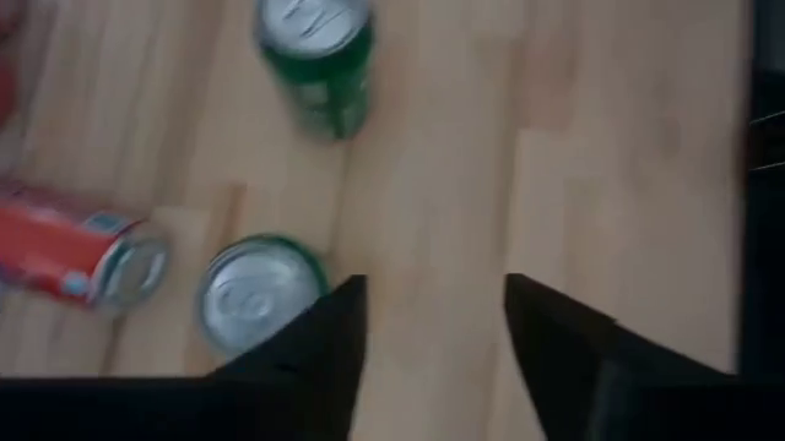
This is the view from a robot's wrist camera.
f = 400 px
The red can at x=82, y=251, left of the hand or right of it?
Answer: left
Please estimate the fingertips' distance from the green can at x=314, y=32. Give it in cm.
Answer: 15.0
How far forward of the tool tip is the red can at x=82, y=251, along the tool axis? Give it in cm.
Answer: 11.2
